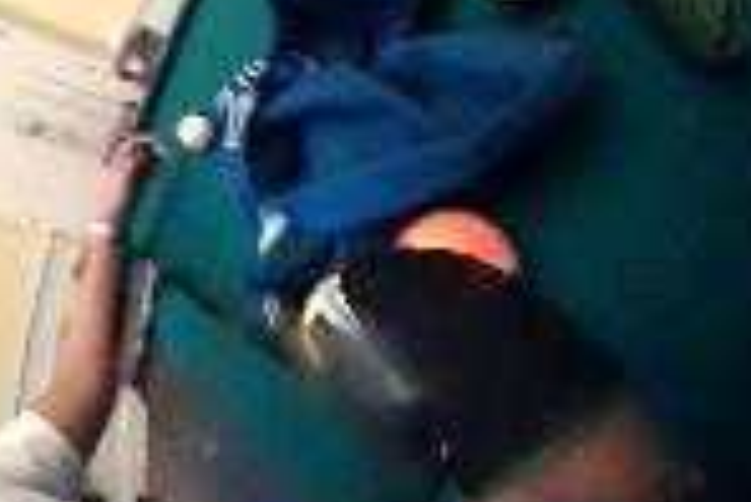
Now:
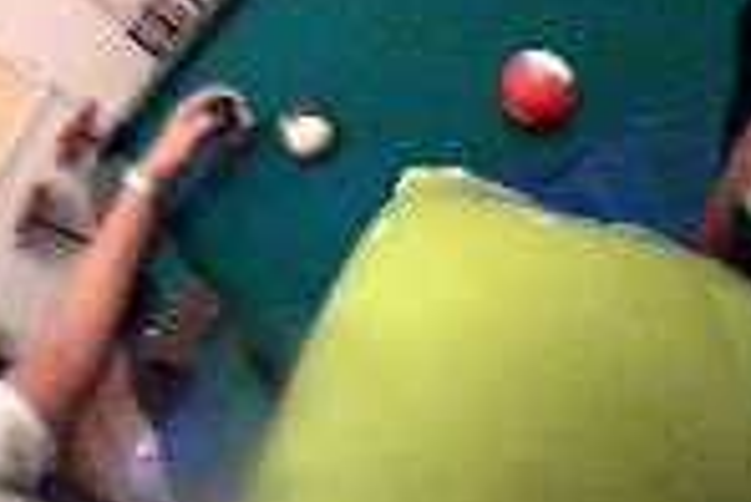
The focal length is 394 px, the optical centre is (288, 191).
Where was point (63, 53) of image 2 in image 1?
[55, 201]
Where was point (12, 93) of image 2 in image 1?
[20, 249]
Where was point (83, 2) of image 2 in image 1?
[58, 151]
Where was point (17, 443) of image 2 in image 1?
[41, 453]
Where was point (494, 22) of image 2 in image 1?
out of view
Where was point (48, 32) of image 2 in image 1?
[36, 187]
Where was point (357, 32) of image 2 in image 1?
[224, 56]
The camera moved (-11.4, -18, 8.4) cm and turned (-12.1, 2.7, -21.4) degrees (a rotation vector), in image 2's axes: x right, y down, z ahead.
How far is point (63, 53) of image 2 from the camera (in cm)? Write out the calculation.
Same point in image 1: (55, 201)
Lens distortion: too large to triangulate
Estimated depth ≈ 257.9 cm
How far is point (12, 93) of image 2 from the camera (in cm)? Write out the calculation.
Same point in image 1: (20, 249)
Lens distortion: too large to triangulate
Estimated depth ≈ 237.1 cm
